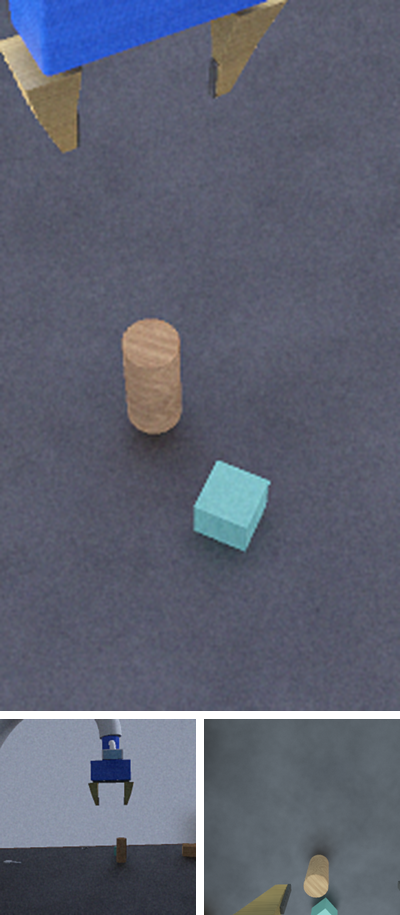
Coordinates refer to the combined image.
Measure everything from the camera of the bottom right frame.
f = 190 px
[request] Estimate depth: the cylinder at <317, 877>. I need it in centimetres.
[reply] 21.9 centimetres
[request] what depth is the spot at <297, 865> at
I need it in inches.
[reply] 11.6 inches
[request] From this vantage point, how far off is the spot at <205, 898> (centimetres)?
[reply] 32.2 centimetres
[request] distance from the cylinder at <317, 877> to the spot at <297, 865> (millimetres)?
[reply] 78 millimetres
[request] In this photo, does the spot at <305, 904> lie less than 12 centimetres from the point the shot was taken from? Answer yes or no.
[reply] no
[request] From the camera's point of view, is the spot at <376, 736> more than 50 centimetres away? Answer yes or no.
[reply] no
